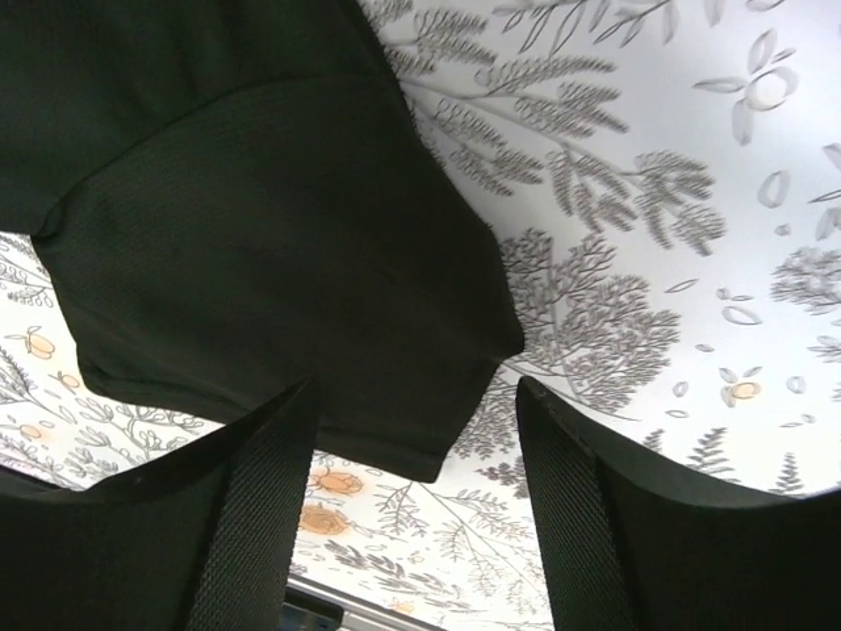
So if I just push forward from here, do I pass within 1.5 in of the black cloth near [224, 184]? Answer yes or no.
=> No
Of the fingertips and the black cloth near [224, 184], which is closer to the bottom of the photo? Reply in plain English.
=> The fingertips are closer to the bottom edge than the black cloth near [224, 184].
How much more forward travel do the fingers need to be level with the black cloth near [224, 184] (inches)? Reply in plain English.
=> About 0.9 in along the axis.
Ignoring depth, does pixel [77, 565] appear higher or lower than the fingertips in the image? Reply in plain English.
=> In the image, pixel [77, 565] appears lower than the fingertips.
